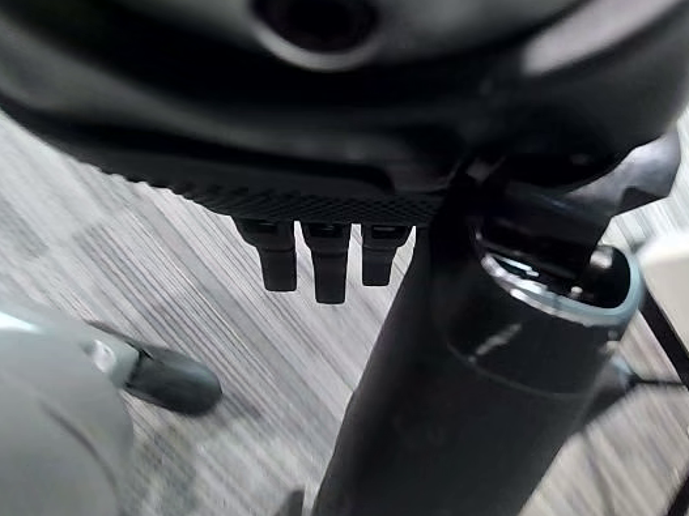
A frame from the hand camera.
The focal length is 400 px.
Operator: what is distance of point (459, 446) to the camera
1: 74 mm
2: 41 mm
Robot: 1
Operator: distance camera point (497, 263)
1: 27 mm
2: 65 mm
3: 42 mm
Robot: 2
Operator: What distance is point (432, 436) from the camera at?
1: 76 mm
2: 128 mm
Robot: 1
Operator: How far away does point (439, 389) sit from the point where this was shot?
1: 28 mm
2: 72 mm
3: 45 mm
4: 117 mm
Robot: 2
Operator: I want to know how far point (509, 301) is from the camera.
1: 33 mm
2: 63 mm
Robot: 2
